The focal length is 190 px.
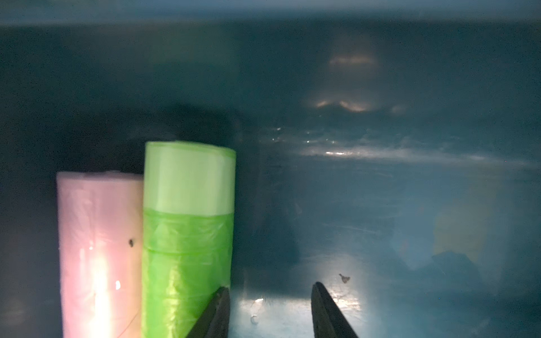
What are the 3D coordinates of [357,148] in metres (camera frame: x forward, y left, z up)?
(0.107, -0.051, 0.017)

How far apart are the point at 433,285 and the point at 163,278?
150mm

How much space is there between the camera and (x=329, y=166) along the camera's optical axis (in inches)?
4.25

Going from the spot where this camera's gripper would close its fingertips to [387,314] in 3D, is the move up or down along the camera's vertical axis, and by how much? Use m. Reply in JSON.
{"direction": "down", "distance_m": 0.027}

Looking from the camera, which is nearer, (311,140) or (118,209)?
(118,209)

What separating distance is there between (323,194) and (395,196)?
1.63 inches

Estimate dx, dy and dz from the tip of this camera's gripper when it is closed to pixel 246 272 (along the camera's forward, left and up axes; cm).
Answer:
(2.2, 1.3, -0.3)

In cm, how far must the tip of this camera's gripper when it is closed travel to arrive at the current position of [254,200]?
4.3

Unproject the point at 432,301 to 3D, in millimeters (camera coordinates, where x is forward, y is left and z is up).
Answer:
(114, -100, -69)

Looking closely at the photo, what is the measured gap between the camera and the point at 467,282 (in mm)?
113

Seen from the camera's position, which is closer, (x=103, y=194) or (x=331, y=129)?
(x=103, y=194)

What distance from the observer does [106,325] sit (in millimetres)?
89

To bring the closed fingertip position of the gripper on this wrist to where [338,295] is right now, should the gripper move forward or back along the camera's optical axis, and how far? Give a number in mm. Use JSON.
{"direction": "forward", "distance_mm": 21}

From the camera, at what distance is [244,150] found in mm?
110

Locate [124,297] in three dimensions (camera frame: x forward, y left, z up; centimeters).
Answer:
(8.9, 6.7, -5.1)

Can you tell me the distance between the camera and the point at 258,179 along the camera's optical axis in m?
0.111

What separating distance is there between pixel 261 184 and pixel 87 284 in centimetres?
9.3

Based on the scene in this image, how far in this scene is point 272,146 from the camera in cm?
10.9

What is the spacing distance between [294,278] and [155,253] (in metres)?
0.079

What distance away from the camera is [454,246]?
4.37 inches

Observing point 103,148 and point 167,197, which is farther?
point 103,148

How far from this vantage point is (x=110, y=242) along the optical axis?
8.5 cm

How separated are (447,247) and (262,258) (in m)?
0.110

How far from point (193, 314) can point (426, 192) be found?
135 millimetres

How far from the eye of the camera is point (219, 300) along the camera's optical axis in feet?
0.266
